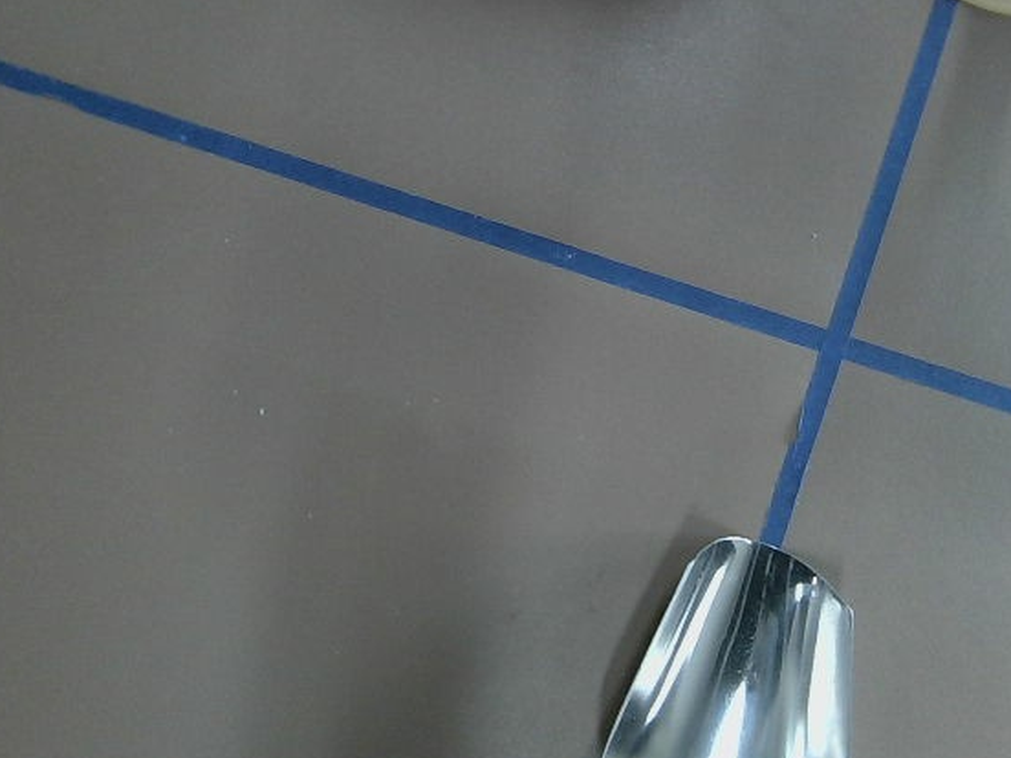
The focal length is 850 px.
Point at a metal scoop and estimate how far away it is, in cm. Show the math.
Position in the image: (731, 727)
Edges: (637, 675), (848, 684)
Size in pixels = √((848 − 637)² + (684 − 675)²) = 211 px
Actual size ≈ 8.6 cm
Distance = focal length × actual size / size in pixels = 850 × 8.6 / 211 = 34.6 cm
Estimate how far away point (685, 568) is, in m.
0.356
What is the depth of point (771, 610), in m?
0.342
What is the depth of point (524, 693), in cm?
35.5
